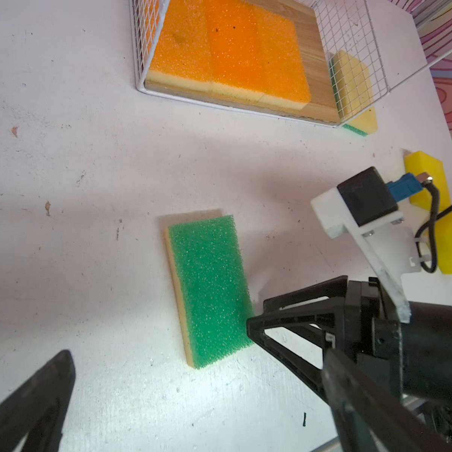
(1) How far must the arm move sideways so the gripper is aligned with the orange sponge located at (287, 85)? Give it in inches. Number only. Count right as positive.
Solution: +4.4
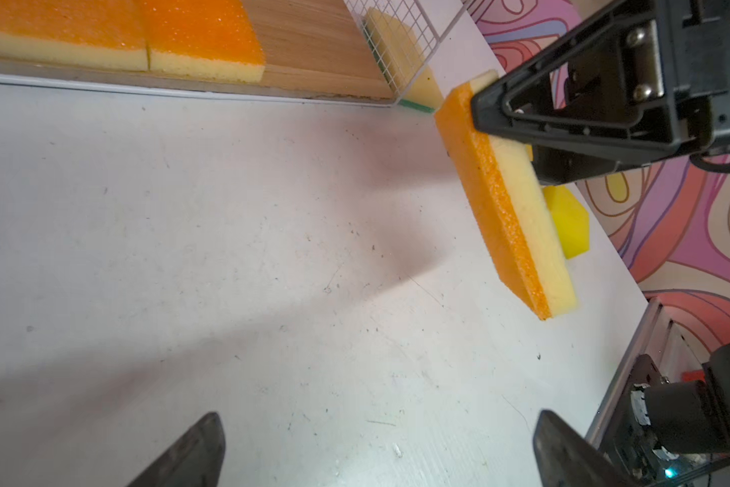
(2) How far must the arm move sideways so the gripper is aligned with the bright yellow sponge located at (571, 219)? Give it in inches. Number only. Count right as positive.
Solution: +10.1
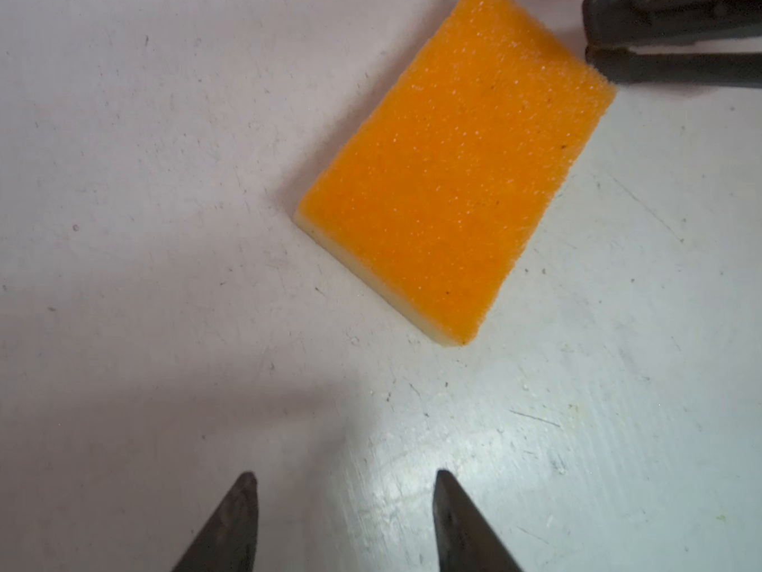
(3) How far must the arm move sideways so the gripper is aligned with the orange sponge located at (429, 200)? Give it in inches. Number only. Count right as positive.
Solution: +1.2
